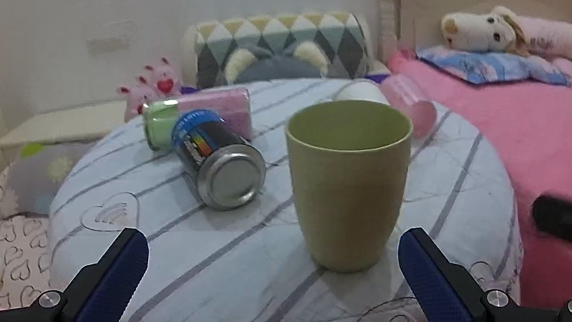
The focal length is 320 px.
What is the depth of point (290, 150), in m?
0.181
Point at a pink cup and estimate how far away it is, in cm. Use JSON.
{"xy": [401, 89], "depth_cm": 36.7}
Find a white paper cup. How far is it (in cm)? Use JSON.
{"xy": [361, 89], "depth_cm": 34.6}
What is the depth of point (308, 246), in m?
0.214
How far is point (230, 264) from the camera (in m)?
0.218
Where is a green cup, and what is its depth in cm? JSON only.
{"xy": [363, 201], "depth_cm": 16.9}
